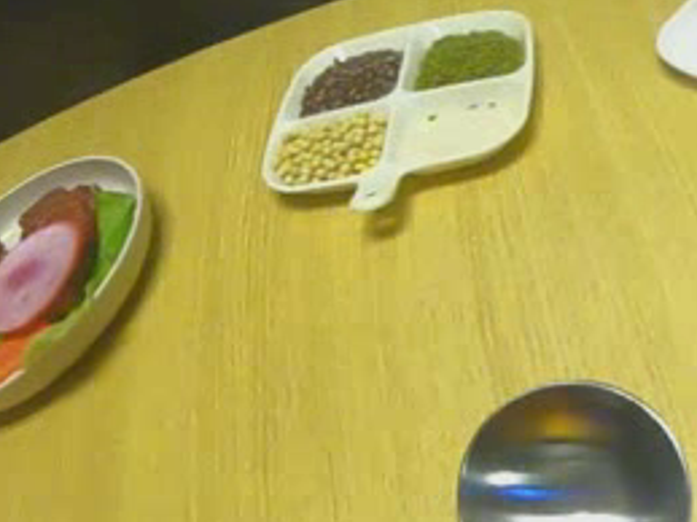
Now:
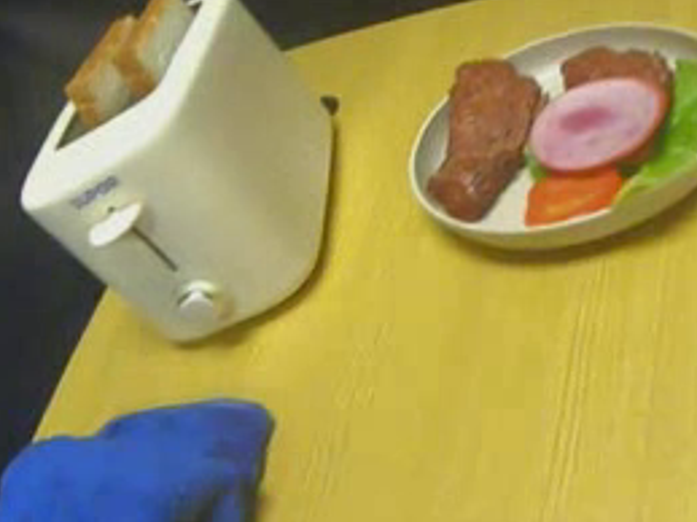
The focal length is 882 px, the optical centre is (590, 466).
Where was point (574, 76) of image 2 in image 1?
[28, 228]
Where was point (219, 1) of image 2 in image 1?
out of view
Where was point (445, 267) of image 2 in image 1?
out of view
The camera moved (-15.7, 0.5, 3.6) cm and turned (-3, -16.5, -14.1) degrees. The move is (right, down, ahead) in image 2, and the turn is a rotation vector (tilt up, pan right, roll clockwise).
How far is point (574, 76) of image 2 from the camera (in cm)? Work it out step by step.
In image 1: (28, 228)
Lens distortion: too large to triangulate
Estimated depth ~ 50.8 cm
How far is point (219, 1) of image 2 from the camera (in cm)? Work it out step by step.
In image 1: out of view, so can't triangulate
Estimated depth ~ 41.8 cm
